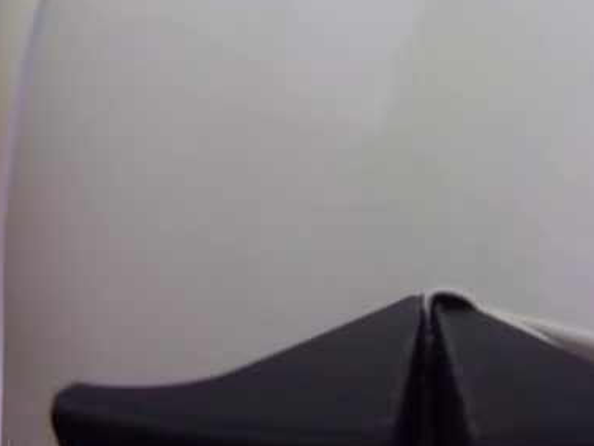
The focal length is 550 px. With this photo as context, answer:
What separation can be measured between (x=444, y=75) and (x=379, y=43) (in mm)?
66

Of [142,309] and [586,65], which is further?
[142,309]

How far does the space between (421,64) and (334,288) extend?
0.699 ft

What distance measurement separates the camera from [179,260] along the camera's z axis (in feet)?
1.845

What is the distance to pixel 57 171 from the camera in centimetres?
63.6

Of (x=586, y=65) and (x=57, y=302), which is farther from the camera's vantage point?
(x=57, y=302)

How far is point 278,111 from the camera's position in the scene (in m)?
0.502

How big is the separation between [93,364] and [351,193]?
40.0cm

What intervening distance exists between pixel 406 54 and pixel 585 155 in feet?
0.577

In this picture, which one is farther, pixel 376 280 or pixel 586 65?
pixel 376 280

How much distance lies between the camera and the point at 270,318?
1.709 feet

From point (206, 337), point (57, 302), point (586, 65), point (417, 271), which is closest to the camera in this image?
point (586, 65)

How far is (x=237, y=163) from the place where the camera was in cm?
52.4

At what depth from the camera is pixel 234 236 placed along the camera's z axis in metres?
0.531

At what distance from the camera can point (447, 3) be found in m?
0.429

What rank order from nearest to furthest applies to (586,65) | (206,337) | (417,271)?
(586,65), (417,271), (206,337)

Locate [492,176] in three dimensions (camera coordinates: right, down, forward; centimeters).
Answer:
(15.9, -3.7, 42.6)

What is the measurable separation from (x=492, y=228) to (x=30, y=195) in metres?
0.568

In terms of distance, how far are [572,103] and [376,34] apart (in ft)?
0.596

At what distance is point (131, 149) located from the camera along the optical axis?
581mm

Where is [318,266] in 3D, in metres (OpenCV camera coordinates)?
(0.019, 0.039, 0.496)

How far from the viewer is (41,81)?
643 mm

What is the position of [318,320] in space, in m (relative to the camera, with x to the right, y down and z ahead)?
(0.018, 0.089, 0.499)
